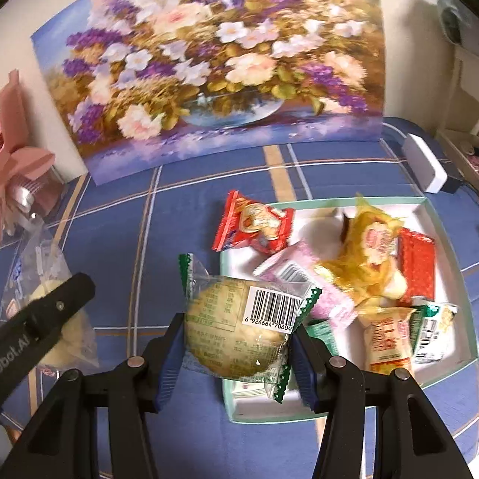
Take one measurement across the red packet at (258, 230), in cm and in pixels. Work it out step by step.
Physical span ≈ 7.5 cm
Endpoints: (221, 219), (287, 239)
Apparent span = √((287 − 221)² + (239 − 219)²) = 69 px
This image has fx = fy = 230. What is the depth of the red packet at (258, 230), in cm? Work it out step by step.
Depth = focal length × physical span ÷ apparent span = 230 × 7.5 ÷ 69 = 25.0 cm
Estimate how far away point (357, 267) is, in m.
0.18
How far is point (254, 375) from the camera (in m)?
0.10
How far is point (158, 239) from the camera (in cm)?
30.8
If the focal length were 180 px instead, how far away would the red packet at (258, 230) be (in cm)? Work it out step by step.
Depth = focal length × physical span ÷ apparent span = 180 × 7.5 ÷ 69 = 19.6 cm
